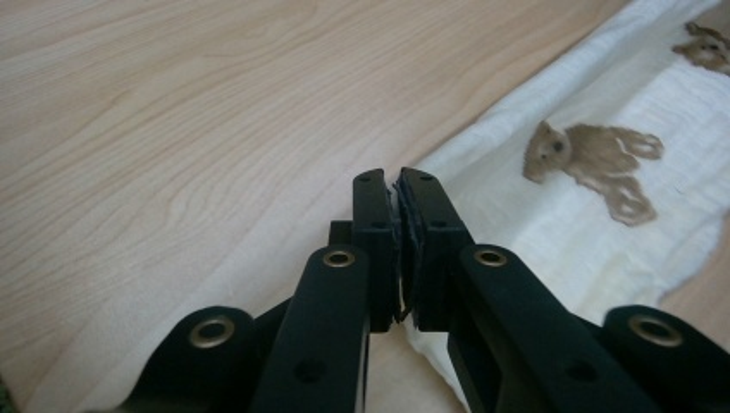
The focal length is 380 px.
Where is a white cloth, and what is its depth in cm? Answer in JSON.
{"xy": [618, 81], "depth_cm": 22.1}
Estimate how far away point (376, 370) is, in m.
0.144
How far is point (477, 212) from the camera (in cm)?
17.5
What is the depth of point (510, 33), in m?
0.241
